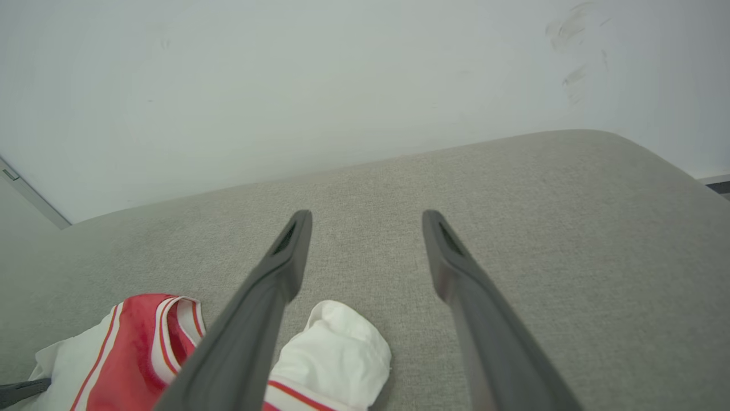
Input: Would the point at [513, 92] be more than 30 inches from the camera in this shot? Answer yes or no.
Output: no
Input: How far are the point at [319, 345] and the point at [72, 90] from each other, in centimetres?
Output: 81.9 centimetres
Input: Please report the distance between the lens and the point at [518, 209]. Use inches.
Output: 11.4 inches
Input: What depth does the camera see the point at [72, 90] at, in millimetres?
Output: 589 millimetres
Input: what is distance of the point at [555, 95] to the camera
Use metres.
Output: 0.541 metres
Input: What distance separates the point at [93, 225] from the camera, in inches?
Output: 20.7 inches
